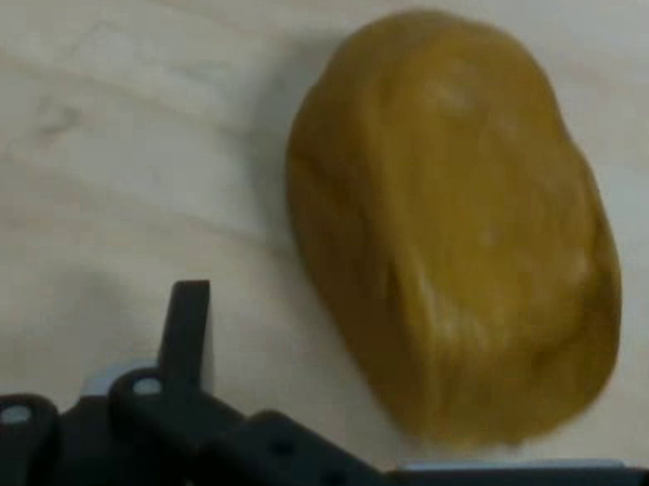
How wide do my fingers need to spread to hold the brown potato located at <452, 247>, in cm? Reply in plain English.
The physical width of the brown potato located at <452, 247> comes out to 6.3 centimetres.
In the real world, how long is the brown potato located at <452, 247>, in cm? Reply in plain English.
Taking its longest dimension, the brown potato located at <452, 247> measures about 9.5 centimetres.
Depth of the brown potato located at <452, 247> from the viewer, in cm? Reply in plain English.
The camera sees the brown potato located at <452, 247> at a depth of 19.2 centimetres.
